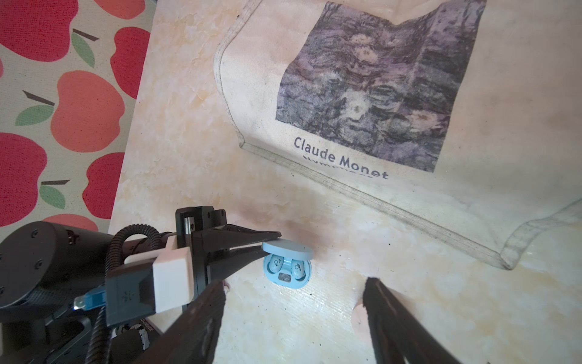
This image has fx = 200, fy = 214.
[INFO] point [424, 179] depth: 7.0 inches
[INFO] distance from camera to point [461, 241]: 8.3 inches
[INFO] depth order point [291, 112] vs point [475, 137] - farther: point [291, 112]
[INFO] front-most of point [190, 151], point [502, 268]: point [502, 268]
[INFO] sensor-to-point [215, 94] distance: 16.1 inches
